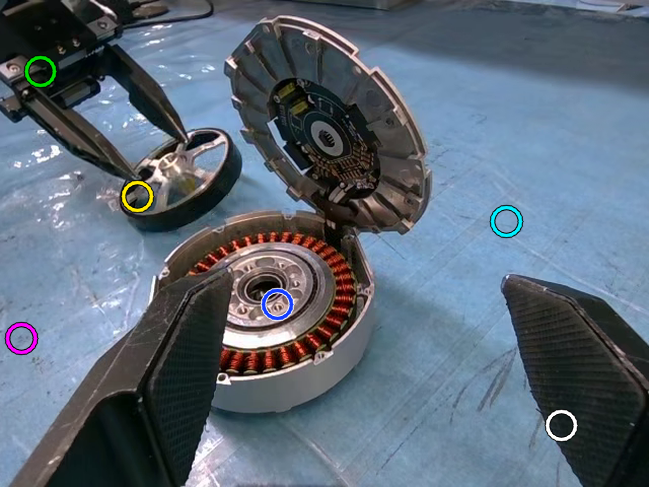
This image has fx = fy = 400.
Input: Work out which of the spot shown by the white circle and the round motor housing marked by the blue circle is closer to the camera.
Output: spot shown by the white circle
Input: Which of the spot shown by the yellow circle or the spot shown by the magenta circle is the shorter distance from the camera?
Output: spot shown by the magenta circle
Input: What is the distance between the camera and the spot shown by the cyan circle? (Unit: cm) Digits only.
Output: 23.0
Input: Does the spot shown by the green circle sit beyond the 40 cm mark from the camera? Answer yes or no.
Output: no
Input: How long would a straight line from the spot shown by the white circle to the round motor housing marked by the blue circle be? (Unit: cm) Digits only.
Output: 10.6
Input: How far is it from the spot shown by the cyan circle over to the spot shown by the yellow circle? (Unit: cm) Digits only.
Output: 22.9
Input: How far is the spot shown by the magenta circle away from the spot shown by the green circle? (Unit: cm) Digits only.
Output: 14.9
